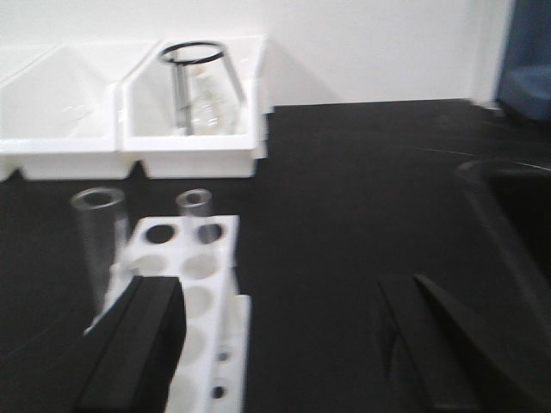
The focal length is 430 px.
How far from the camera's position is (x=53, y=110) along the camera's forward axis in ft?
1.97

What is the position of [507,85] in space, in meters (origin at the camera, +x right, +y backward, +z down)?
(0.329, -0.613, -0.153)

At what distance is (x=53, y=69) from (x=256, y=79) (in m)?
0.32

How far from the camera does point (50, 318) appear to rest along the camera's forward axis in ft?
1.19

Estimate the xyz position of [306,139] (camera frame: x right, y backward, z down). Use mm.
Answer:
(44, -593, -75)

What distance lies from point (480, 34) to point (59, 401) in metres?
0.69

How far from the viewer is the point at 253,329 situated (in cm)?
34.4

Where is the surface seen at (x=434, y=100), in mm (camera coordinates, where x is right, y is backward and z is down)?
(247, -670, -146)

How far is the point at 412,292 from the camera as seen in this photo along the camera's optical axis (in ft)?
0.33

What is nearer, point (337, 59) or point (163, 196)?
point (163, 196)

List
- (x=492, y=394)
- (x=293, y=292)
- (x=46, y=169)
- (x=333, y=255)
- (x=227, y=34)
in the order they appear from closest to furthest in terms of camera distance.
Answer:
(x=492, y=394)
(x=293, y=292)
(x=333, y=255)
(x=46, y=169)
(x=227, y=34)

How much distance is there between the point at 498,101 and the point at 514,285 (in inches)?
14.42

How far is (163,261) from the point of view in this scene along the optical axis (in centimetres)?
27.4

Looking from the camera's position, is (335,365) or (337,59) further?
(337,59)

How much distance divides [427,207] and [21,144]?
46.2cm

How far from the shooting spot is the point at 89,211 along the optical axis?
0.595 feet

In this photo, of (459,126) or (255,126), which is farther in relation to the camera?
(459,126)

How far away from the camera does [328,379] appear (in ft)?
1.00

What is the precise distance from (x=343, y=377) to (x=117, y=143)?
0.35 meters

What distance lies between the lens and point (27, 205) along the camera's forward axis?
50.6cm

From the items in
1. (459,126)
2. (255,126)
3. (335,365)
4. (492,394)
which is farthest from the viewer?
(459,126)

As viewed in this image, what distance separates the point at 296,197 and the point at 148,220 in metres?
0.21

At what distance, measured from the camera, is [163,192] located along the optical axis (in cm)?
51.0
